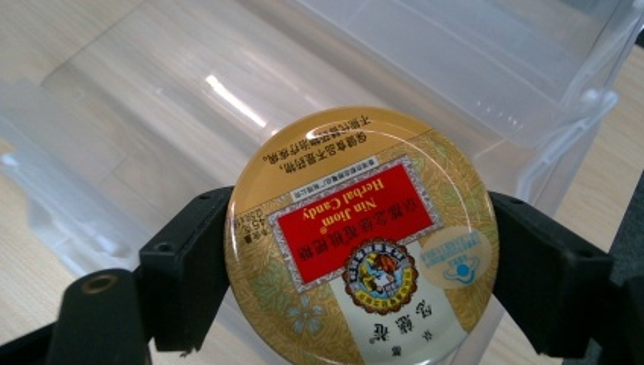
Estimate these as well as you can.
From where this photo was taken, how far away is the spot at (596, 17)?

about 0.307 m

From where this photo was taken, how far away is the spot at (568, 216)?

about 0.249 m

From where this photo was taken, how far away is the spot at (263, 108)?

about 0.255 m

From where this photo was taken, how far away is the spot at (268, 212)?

about 0.080 m

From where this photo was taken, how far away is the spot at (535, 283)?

about 0.072 m

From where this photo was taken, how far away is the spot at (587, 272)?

about 0.063 m

